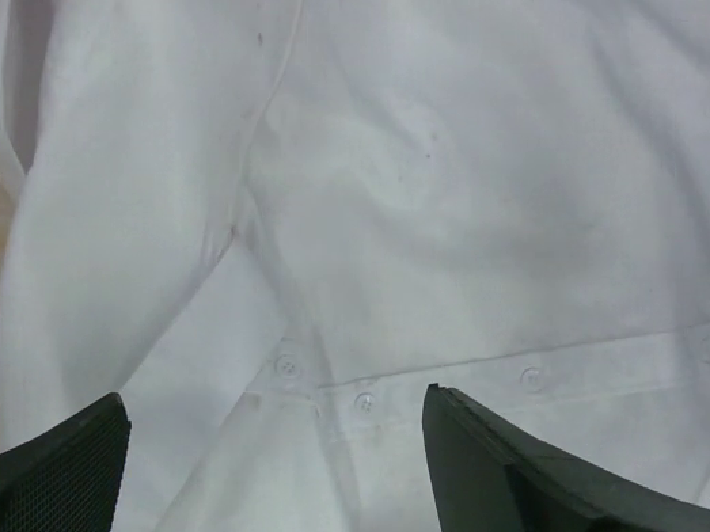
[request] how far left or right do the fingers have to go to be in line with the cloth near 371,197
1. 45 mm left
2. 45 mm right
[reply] 2.
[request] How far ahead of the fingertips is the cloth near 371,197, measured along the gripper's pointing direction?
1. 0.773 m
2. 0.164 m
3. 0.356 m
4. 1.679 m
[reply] 2.
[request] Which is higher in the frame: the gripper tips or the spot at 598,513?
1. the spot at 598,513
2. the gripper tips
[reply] 2.
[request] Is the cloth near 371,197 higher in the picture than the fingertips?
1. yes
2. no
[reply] 1.
